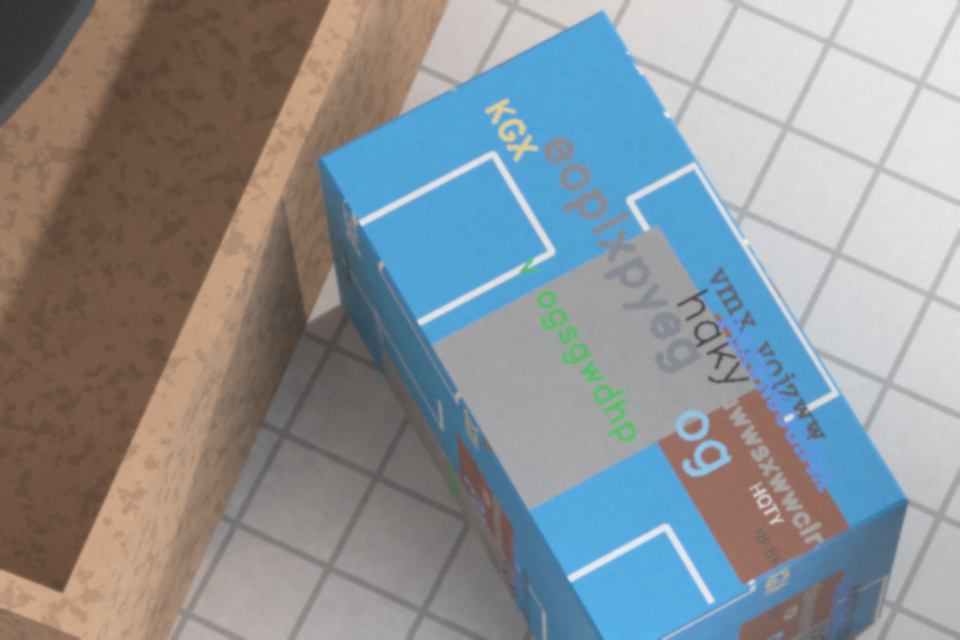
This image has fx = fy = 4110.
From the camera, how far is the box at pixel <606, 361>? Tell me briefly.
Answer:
I'd estimate 767 millimetres.
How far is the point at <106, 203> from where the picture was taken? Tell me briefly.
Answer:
It's 865 millimetres away.
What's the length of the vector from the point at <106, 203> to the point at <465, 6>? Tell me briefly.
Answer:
Straight line: 88 millimetres.
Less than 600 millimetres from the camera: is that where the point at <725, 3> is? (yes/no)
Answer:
No.
